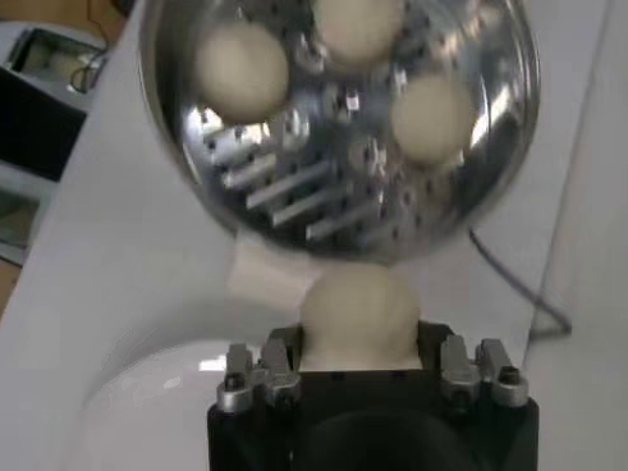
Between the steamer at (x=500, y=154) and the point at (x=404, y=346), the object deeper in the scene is the steamer at (x=500, y=154).
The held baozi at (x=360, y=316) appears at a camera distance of 223 millimetres.
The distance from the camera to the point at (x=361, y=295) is 227 millimetres.
